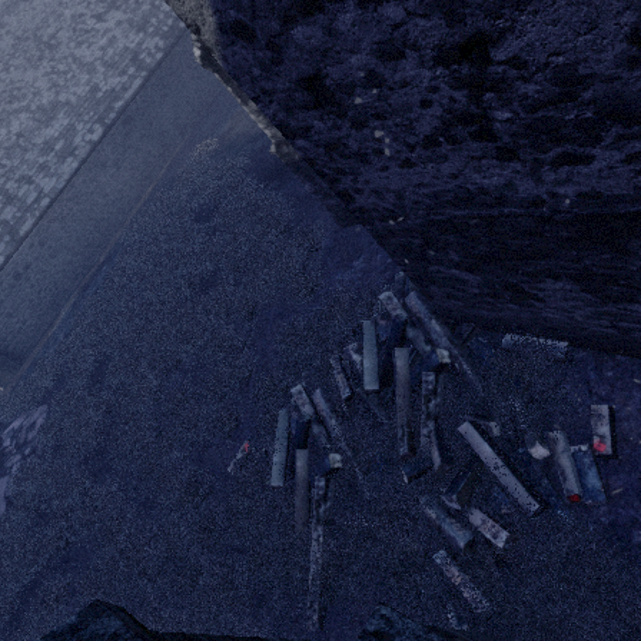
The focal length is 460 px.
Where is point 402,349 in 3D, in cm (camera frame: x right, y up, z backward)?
(108, -38, -603)

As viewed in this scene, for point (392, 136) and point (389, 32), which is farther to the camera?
point (392, 136)

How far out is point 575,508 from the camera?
4.38 metres

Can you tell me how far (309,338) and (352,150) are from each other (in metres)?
4.30

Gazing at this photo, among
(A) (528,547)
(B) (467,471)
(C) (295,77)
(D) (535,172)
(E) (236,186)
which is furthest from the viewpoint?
(E) (236,186)

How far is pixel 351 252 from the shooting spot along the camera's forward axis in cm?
895

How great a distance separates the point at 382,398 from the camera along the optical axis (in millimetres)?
6439

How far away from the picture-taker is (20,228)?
19.1 meters

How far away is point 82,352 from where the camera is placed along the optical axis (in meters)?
14.6

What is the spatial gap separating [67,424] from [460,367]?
11.1 meters

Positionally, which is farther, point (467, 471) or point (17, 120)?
point (17, 120)

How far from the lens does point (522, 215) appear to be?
3.60m

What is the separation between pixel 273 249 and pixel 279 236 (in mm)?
980

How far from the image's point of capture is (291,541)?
18.9ft

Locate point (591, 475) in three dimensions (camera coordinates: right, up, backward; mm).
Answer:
(2627, -1503, -4460)

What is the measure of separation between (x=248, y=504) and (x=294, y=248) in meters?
5.26

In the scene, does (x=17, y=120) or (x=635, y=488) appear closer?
(x=635, y=488)

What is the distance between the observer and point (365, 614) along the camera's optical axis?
5206 millimetres

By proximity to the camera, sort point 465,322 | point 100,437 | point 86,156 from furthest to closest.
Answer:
1. point 86,156
2. point 100,437
3. point 465,322

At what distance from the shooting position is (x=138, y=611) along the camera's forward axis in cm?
702

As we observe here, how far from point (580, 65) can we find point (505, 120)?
1.87ft

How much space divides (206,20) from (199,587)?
6760 mm

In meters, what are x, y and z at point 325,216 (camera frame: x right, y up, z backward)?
(0.11, 2.33, -10.26)
